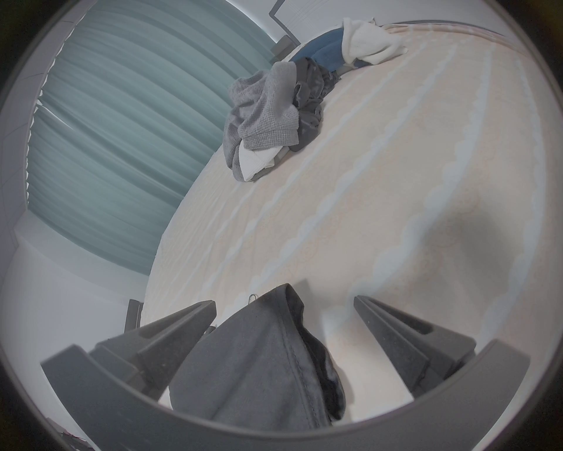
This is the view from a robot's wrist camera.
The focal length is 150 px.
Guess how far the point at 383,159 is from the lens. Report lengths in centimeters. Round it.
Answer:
12 cm
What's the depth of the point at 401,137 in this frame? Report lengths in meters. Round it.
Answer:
0.11 m
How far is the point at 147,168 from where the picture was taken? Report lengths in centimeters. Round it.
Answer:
110 cm
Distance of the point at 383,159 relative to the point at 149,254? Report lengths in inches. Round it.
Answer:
99 in
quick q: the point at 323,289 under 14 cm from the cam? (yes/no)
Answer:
Yes
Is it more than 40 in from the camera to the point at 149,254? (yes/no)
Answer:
Yes
